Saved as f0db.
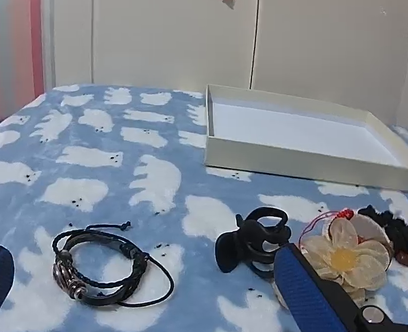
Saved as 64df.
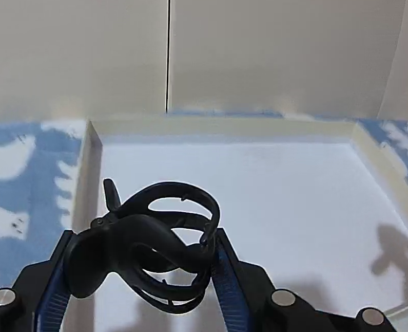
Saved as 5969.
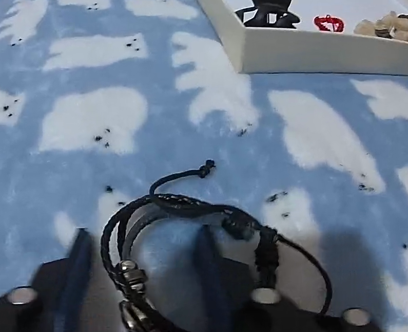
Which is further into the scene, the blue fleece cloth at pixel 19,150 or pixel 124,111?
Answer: pixel 124,111
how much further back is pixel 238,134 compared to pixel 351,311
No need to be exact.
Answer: ~0.09 meters
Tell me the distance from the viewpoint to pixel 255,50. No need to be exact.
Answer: ~0.18 meters
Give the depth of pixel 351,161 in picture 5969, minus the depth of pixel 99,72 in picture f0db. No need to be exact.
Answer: -0.42 meters
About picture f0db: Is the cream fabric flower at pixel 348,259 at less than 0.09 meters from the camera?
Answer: no
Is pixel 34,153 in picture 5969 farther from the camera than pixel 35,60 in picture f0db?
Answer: no
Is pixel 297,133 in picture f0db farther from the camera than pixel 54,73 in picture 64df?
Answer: yes
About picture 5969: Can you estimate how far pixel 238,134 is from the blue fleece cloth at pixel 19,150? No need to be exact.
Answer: ~0.11 meters
